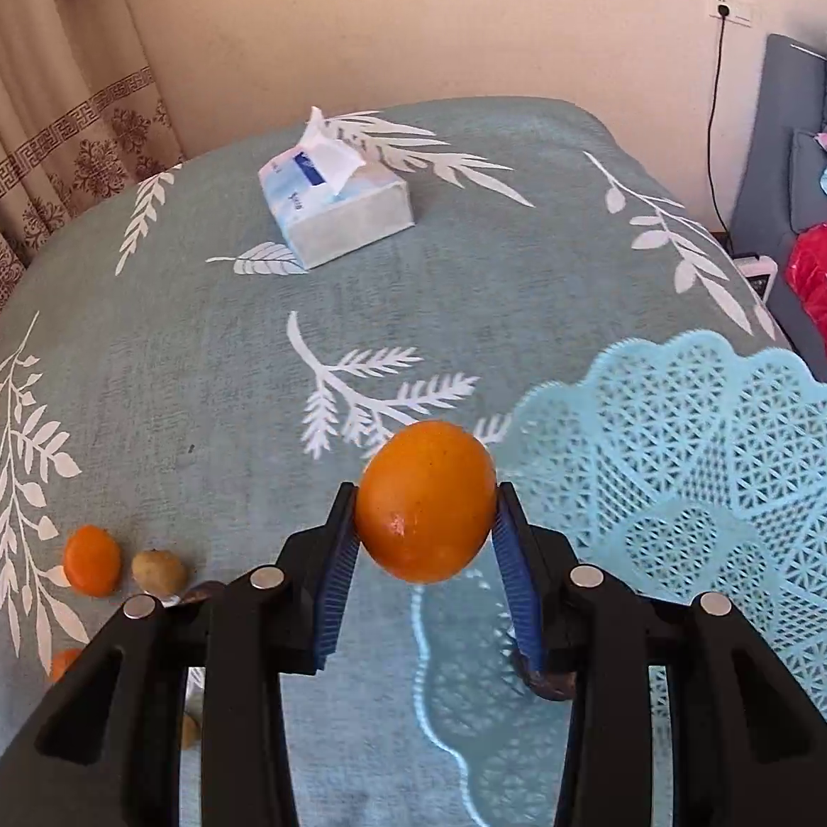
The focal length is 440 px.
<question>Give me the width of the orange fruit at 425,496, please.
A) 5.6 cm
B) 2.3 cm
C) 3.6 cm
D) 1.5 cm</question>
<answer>C</answer>
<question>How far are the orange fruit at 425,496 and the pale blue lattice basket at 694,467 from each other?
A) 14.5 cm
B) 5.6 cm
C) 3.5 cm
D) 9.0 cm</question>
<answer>A</answer>
